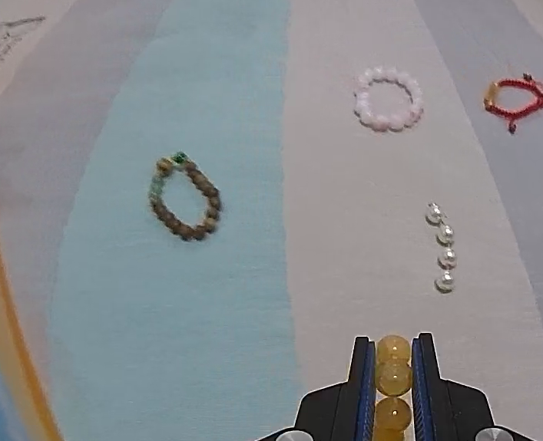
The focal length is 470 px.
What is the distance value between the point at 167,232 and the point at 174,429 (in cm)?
12.2

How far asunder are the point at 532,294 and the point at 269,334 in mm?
162

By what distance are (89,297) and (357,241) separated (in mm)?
169

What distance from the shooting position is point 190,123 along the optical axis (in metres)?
0.363

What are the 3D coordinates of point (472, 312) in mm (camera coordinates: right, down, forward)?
(115, 54, 252)

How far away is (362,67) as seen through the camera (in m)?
0.409

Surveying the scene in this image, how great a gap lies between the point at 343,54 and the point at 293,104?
0.094 meters

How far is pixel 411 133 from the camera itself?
347 millimetres

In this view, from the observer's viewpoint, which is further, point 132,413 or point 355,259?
point 355,259

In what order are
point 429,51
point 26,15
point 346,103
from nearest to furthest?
1. point 346,103
2. point 429,51
3. point 26,15

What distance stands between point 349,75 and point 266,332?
0.248 metres

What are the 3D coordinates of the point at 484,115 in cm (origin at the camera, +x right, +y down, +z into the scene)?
(17.5, -9.1, 36.1)

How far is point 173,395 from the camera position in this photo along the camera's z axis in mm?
235

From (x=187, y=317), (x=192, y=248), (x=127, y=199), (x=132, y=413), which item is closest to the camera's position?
(x=132, y=413)

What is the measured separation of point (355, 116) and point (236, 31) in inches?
7.24

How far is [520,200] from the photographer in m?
0.302

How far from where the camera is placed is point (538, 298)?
254mm

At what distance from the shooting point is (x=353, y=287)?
267mm

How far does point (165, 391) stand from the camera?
9.30 inches

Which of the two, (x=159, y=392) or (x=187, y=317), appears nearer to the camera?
(x=159, y=392)

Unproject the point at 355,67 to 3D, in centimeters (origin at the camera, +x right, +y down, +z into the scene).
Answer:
(7.1, -13.8, 40.7)

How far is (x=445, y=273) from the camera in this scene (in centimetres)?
26.4

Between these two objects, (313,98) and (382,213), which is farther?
(313,98)
